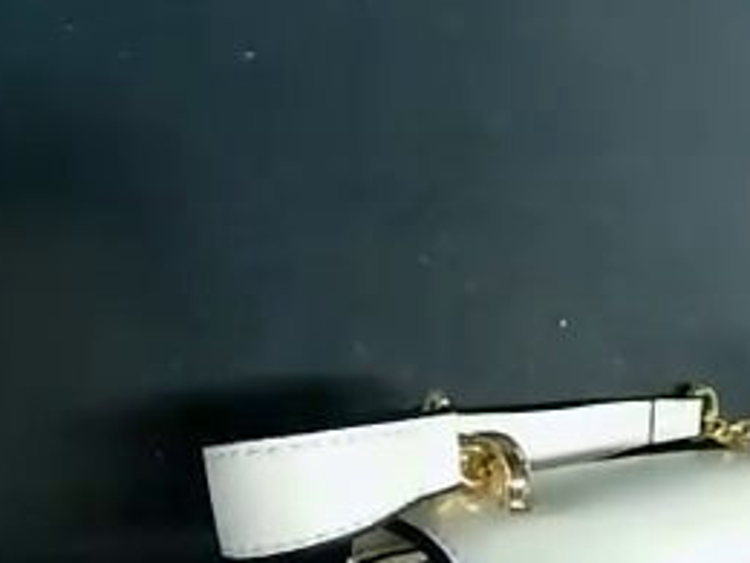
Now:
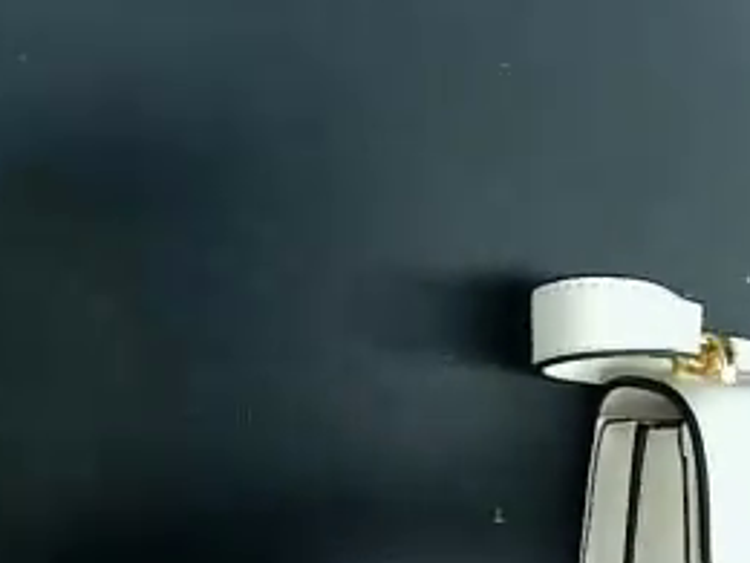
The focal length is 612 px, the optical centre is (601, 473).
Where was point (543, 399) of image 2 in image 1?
hidden
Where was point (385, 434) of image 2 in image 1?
out of view
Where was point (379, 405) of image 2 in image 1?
[66, 538]
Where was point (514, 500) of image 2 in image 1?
out of view
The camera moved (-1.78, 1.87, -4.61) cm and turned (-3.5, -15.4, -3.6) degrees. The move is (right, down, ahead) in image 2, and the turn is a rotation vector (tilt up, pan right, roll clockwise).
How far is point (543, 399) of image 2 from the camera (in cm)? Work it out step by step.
In image 1: hidden, so can't triangulate
Estimated depth ≈ 18.1 cm
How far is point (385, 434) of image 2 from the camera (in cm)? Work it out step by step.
In image 1: out of view, so can't triangulate
Estimated depth ≈ 15.4 cm
